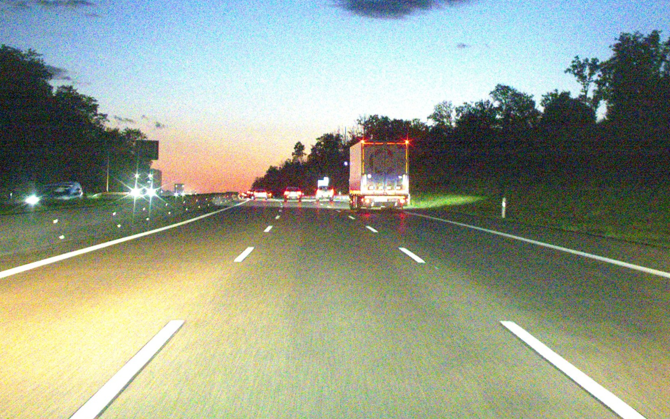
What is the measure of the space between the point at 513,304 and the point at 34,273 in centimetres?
845

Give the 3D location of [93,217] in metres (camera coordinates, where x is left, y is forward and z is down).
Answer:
(6.67, 38.16, 0.22)

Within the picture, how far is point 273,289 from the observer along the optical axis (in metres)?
17.9

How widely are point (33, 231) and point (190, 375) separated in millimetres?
20373

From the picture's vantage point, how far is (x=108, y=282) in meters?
19.3

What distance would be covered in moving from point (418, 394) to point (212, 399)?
1.42 m

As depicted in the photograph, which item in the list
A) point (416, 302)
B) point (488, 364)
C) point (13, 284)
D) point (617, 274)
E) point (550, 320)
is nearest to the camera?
point (488, 364)

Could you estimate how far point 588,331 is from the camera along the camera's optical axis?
13.4 m

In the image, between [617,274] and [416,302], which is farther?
[617,274]

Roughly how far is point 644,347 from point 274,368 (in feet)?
11.2

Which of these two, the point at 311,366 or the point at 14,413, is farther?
the point at 311,366

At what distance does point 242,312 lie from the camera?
594 inches

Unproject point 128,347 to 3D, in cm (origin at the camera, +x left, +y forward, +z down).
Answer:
(179, 1193, 118)

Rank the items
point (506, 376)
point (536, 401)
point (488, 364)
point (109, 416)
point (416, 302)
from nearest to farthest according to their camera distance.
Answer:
point (109, 416) → point (536, 401) → point (506, 376) → point (488, 364) → point (416, 302)

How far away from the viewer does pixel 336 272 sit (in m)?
21.3

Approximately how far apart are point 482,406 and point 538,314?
5.96 meters

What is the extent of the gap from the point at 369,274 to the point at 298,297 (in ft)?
12.4

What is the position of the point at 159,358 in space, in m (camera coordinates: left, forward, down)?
(1.43, 11.23, 1.20)

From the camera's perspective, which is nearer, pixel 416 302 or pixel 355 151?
pixel 416 302

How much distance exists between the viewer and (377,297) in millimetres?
16960

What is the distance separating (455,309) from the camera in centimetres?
1537

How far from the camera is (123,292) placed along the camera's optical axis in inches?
685

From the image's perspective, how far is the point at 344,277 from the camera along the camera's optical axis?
20.2 m
